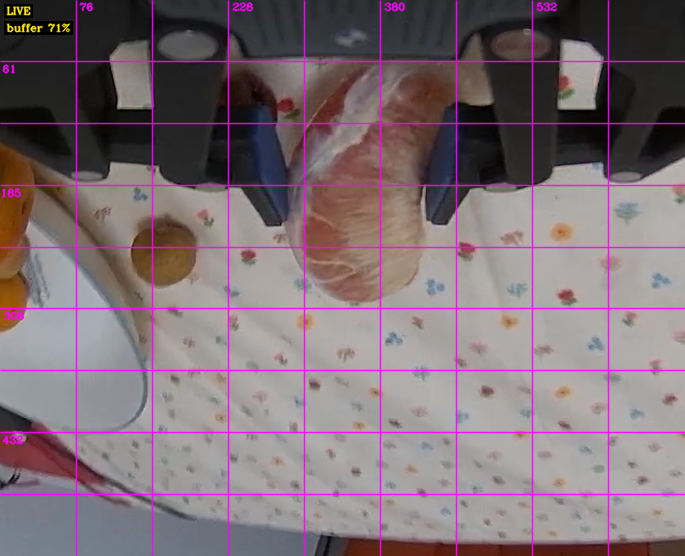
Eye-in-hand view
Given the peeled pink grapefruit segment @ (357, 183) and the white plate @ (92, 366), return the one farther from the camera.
the white plate
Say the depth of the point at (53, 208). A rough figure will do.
~21 cm
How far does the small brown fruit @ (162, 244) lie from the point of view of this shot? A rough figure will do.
~22 cm
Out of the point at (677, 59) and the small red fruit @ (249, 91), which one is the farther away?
the small red fruit @ (249, 91)
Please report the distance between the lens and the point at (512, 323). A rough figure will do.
~23 cm
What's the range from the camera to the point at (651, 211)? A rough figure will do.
~17 cm
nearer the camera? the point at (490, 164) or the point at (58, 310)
the point at (490, 164)
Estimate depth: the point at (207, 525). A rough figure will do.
~135 cm
